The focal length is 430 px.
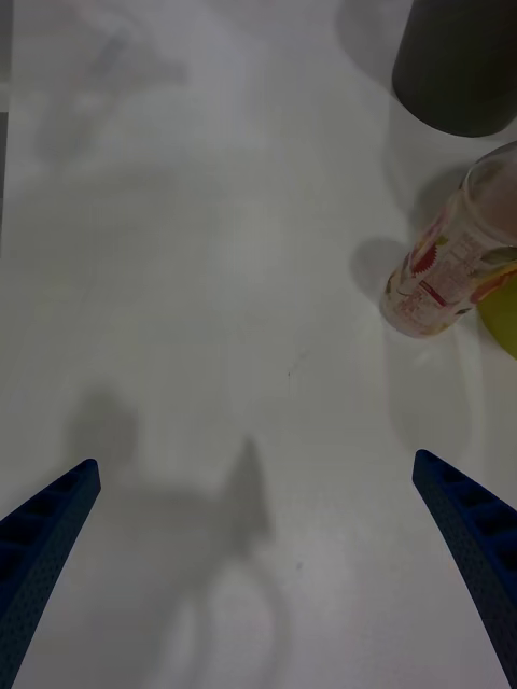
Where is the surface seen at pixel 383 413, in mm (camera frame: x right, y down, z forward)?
(107, 55, 350)

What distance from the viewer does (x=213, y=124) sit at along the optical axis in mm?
440

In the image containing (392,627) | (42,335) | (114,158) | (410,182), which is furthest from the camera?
(410,182)

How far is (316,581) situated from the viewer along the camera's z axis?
298 millimetres

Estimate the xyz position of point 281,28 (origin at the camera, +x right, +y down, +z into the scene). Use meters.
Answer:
(0.034, -0.389, 0.509)

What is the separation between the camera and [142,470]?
1.009 ft

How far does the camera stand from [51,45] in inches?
17.84

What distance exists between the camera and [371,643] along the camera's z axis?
290mm

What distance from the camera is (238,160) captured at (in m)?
0.426

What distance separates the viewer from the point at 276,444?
32.8 centimetres

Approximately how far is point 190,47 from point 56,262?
0.309m

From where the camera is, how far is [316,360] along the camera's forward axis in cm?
35.9

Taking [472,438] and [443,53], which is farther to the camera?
[443,53]

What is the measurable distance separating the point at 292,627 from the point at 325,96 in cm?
51.5

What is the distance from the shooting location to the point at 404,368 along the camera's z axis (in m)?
0.366

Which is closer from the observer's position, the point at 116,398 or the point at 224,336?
the point at 116,398

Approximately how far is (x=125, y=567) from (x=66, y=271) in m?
0.237

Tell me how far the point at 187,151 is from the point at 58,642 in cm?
41.9

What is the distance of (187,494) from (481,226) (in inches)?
10.31

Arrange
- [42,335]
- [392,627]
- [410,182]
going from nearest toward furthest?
[392,627], [42,335], [410,182]

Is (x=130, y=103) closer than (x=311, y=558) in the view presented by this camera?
No

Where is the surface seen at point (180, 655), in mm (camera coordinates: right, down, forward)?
(-48, 200, 271)

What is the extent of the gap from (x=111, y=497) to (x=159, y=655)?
0.344 ft
